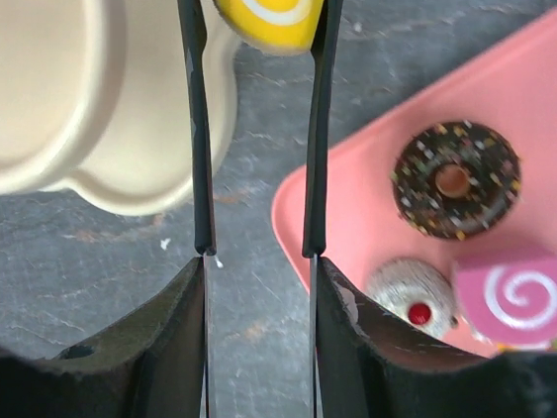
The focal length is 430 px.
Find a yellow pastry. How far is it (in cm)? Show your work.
Position in the image: (267, 4)
Opposite edges: (222, 14), (319, 14)
Apparent span = 319 - 222 = 97 px
Actual span: about 2.9 cm
Distance from the camera = focal length * actual span / apparent span = 430 * 2.9 / 97 = 12.9 cm
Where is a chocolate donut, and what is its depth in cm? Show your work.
Position in the image: (456, 168)
Opposite edges: (456, 122), (456, 239)
Apparent span = 239 - 122 = 117 px
Actual span: about 6.2 cm
Distance from the camera = focal length * actual span / apparent span = 430 * 6.2 / 117 = 22.8 cm
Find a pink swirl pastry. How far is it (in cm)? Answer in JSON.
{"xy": [517, 286], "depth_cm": 22.0}
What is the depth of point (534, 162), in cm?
23.9
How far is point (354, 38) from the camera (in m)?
0.267
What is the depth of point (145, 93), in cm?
31.5
